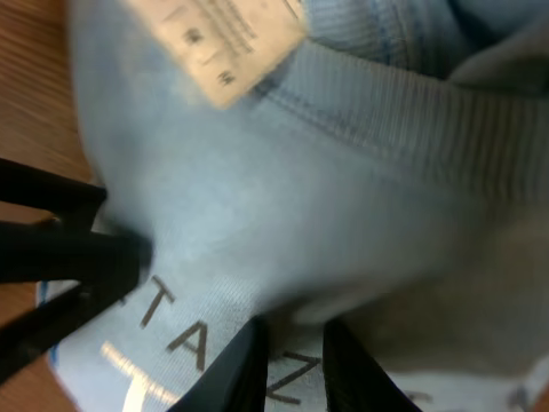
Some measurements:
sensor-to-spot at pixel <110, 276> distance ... 104 mm
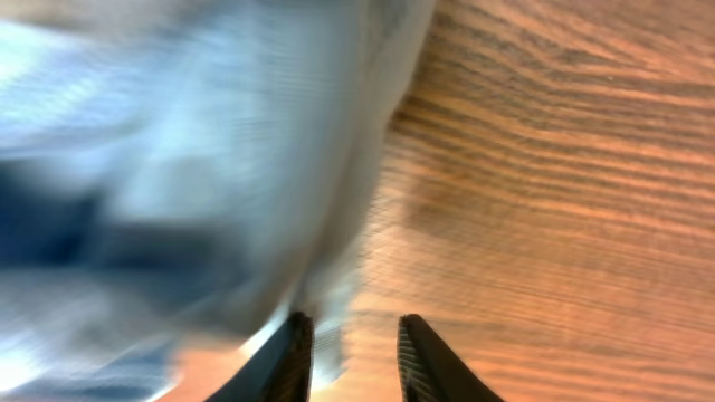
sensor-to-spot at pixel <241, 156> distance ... 95 mm
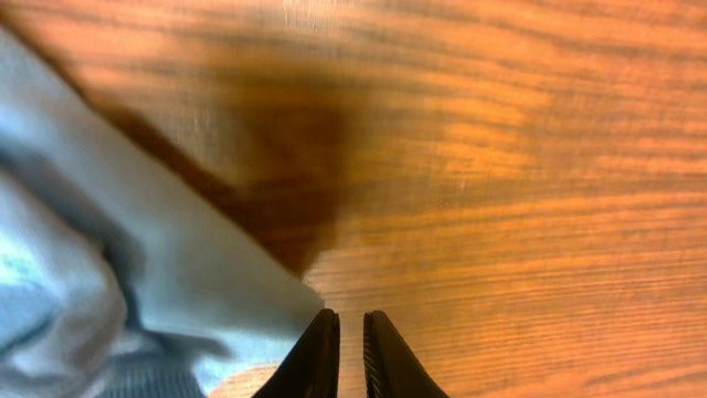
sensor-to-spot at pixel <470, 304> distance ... 135 mm
